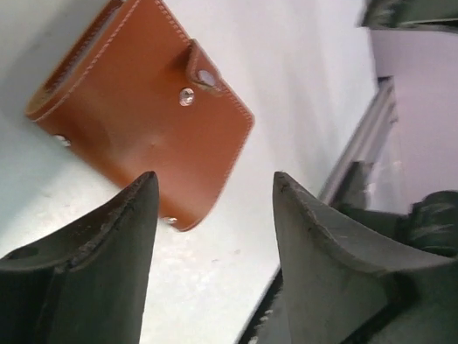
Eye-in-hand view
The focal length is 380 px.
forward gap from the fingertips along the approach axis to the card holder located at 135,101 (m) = 0.035
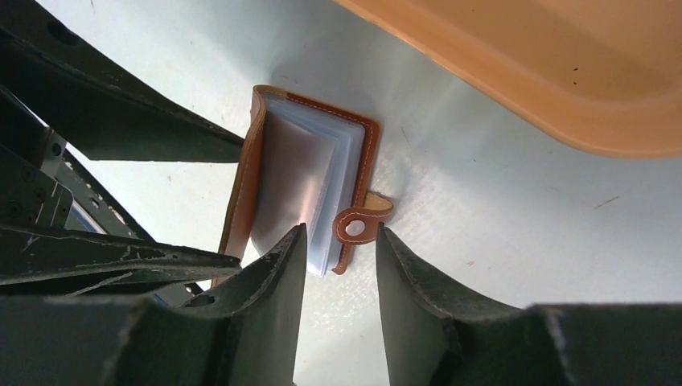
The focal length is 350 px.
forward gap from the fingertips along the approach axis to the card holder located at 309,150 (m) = 0.045
